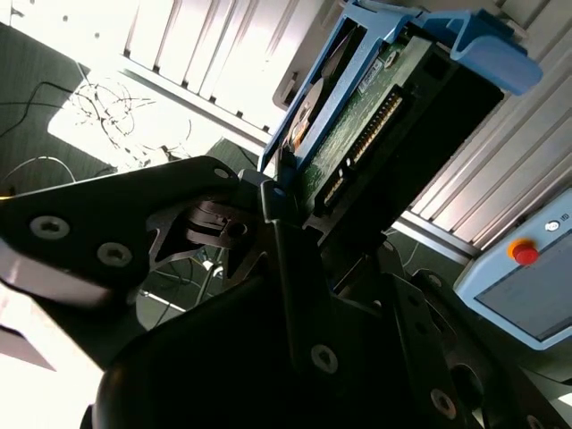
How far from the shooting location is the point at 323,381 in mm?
66

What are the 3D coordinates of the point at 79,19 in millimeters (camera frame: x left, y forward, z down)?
(253, 429, -238)

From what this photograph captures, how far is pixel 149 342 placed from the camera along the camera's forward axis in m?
0.062

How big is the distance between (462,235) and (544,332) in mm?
234

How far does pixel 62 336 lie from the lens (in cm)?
6.4

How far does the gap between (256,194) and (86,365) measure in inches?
2.86

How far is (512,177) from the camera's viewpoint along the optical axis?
0.485m

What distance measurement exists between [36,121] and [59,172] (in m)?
0.224

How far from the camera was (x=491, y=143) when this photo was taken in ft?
1.523

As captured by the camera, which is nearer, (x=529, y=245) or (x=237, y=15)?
(x=237, y=15)

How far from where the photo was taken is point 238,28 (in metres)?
0.420

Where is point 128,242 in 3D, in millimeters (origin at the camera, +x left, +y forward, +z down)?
(33, 75, 6)

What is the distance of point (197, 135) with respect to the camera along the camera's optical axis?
1388mm

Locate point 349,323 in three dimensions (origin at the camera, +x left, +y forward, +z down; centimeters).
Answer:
(-1.6, 8.6, 2.7)

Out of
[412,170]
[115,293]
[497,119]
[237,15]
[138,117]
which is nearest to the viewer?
[115,293]

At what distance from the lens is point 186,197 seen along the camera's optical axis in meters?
0.096

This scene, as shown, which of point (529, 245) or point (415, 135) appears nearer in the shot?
point (415, 135)

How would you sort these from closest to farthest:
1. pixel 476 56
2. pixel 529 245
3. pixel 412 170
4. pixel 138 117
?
1. pixel 476 56
2. pixel 412 170
3. pixel 529 245
4. pixel 138 117

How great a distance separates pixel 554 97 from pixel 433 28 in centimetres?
43.8

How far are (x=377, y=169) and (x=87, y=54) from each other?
482mm

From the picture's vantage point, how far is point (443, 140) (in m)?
0.102

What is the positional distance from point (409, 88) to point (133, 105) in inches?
56.65
